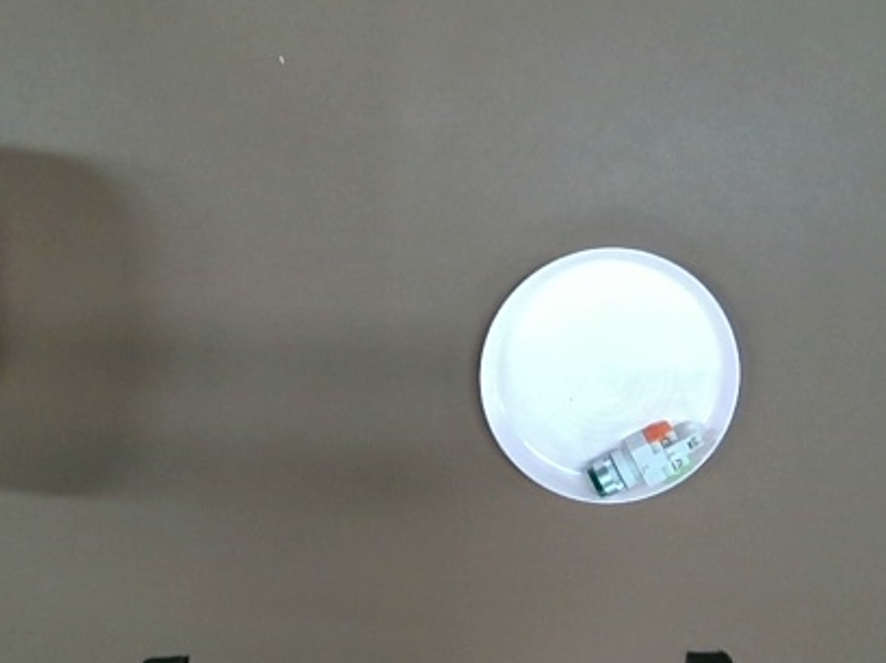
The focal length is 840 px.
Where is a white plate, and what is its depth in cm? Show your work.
Pixel: (611, 341)
Edges: (481, 375), (737, 375)
Span in the image = 737 - 481 = 256 px
Actual span ≈ 18.3 cm
Depth = focal length × actual span / span in the image = 840 × 18.3 / 256 = 60.0 cm
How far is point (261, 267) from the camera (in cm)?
61.2
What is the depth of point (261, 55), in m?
0.59
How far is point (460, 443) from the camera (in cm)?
62.7
